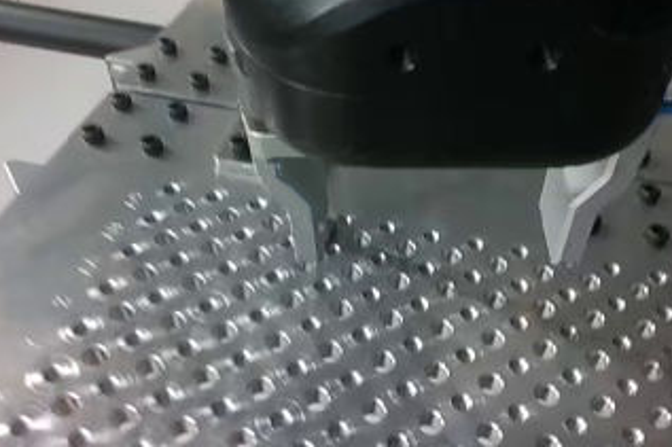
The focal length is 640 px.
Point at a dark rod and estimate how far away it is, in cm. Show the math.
Position in the image: (32, 26)
Opposite edges: (40, 48), (46, 8)
Apparent span = sqrt((46 - 40)**2 + (48 - 8)**2) = 40 px
Actual span ~ 2.8 cm
Depth = focal length * actual span / apparent span = 640 * 2.8 / 40 = 44.8 cm
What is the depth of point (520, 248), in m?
0.29
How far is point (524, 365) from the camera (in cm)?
24.3
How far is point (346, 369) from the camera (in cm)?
23.5
